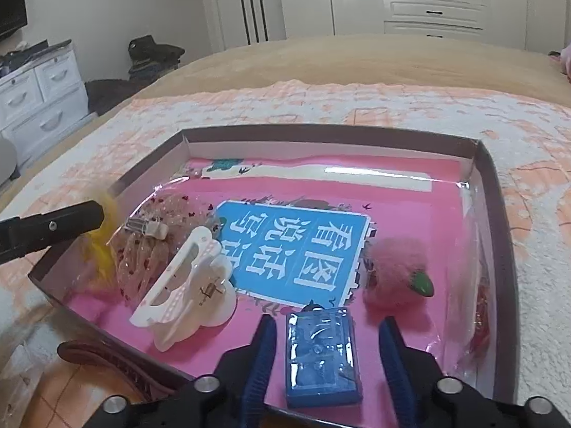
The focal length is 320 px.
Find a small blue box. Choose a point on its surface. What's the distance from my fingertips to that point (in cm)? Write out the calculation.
Where the fingertips would meet: pixel (329, 334), depth ≈ 12.9 cm
Small blue box: pixel (320, 357), depth ≈ 12.4 cm
Forward = object depth - fingertip depth = 12.4 - 12.9 = -0.5 cm
Right of the fingertips ≈ -0.4 cm
Down from the fingertips ≈ 0.9 cm
Straight-line distance = √(forward² + right² + down²) = √((-0.5)² + (-0.4)² + 0.9²) = 1.1 cm
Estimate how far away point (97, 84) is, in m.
1.186
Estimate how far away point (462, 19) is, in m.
1.809
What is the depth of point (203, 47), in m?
2.579
